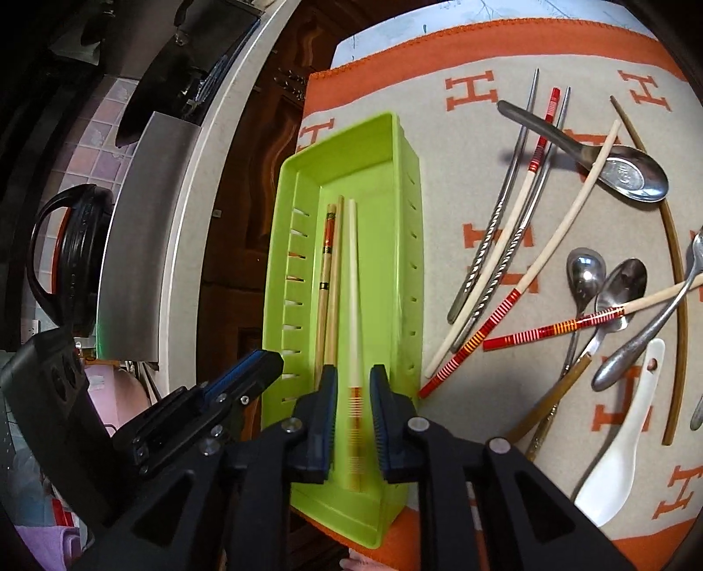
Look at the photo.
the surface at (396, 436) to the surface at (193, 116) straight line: 558mm
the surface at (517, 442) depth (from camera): 123mm
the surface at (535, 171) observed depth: 127mm
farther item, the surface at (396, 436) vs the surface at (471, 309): the surface at (471, 309)
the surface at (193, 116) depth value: 341mm
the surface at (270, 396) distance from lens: 202mm
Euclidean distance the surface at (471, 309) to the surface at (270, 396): 164mm
